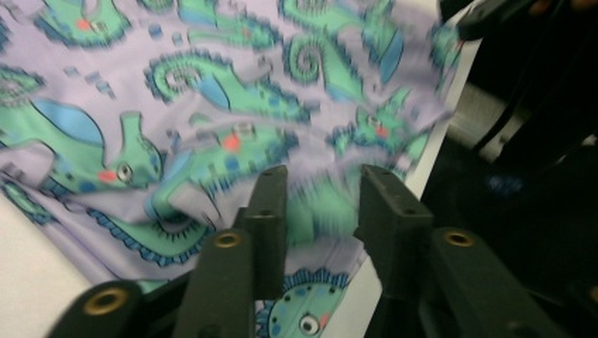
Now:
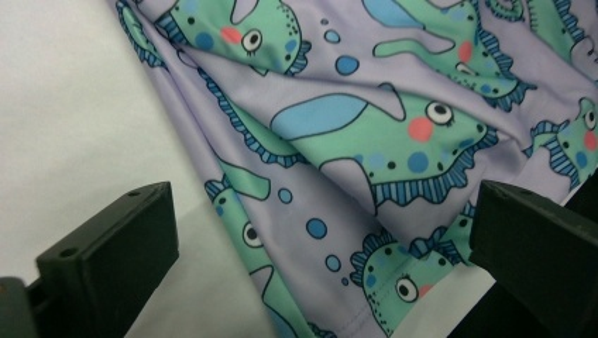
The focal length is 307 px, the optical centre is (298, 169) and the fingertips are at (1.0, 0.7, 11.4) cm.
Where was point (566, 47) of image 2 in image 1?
[357, 90]
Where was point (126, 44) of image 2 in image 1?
[17, 213]
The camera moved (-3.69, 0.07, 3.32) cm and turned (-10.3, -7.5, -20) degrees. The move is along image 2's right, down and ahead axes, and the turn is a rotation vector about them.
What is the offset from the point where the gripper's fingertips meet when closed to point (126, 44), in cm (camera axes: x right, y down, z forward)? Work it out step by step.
Match in image 1: (17, 213)
Lens distortion: small
Corrected for the turn = (17, 213) rotated by (10.3, 7.5, 20) degrees = (90, 73)
Shift in x = 90 - 126 = -36 px
Pixels from centre = 90 - 298 = -208 px
Depth = (focal length * move right - pixels from centre * move ahead) / shift = (307 * (-3.69) - (-208) * 3.32) / (-36) = (-1132.83 - (-690.56)) / (-36) = -442.27 / (-36) = 12.3 cm
Right of the camera = (x - centre x) * depth / focal length = (126 - 298) * 12.3 / 307 = -6.9 cm
Down from the camera = (y - centre y) * depth / focal length = (44 - 169) * 12.3 / 307 = -5.0 cm
From the fingertips = (right, down, depth) - fingertips = (-6.9, -5.0, 12.3) - (1.0, 0.7, 11.4) = (-7.9, -5.7, 0.9) cm
If I closed now, would that point be between the fingertips? no
